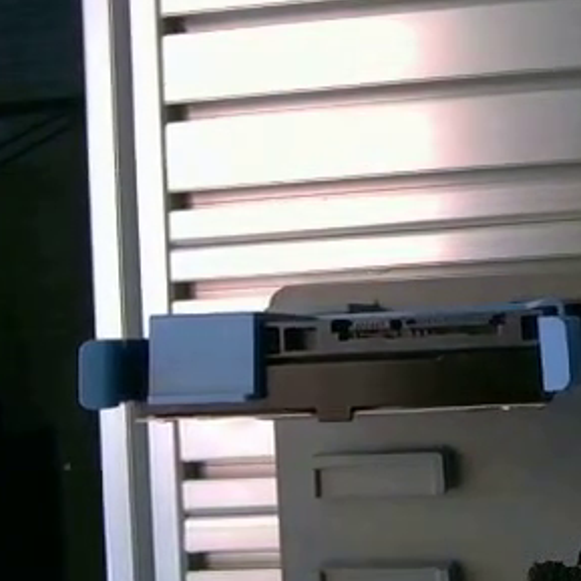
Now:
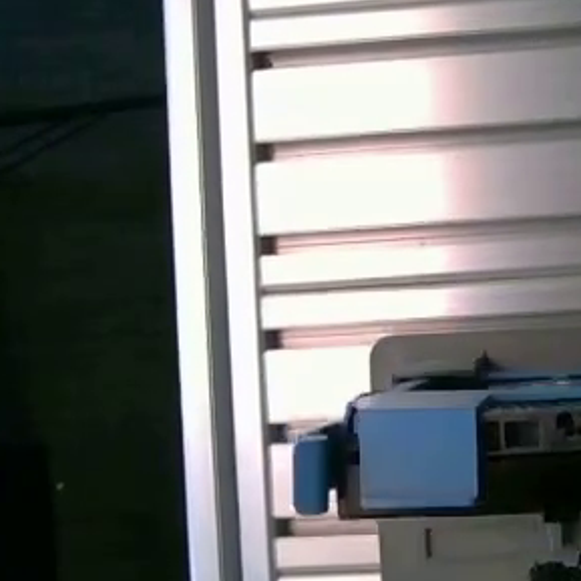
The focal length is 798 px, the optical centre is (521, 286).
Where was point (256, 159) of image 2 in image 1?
[167, 119]
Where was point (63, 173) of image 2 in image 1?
[69, 163]
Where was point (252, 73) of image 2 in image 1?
[163, 37]
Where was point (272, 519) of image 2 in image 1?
[181, 462]
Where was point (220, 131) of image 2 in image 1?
[133, 93]
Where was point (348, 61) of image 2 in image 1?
[253, 24]
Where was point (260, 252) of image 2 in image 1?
[170, 207]
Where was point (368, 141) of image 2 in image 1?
[272, 101]
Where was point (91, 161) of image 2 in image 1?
hidden
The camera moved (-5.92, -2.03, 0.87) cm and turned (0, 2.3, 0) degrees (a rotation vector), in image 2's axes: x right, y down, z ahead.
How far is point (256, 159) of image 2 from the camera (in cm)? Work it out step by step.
Same point in image 1: (167, 119)
Lens distortion: small
Corrected for the turn = (167, 119) rotated by (0, -2.3, 0) degrees = (128, 116)
Parallax in x = 128 - 256 = -128 px
Pixels from centre = 128 - 521 = -393 px
Depth = (focal length · move right - pixels from centre · move ahead) / parallax = (798 · (-5.92) - (-393) · 0.87) / (-128) = (-4724.16 - (-341.91)) / (-128) = -4382.25 / (-128) = 34.2 cm
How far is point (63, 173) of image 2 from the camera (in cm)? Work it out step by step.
Same point in image 1: (69, 163)
Lens distortion: small
Corrected for the turn = (69, 163) rotated by (0, -2.3, 0) degrees = (26, 160)
Parallax in x = 26 - 63 = -37 px
Pixels from centre = 26 - 521 = -495 px
Depth = (focal length · move right - pixels from centre · move ahead) / parallax = (798 · (-5.92) - (-495) · 0.87) / (-37) = (-4724.16 - (-430.65)) / (-37) = -4293.51 / (-37) = 116.0 cm
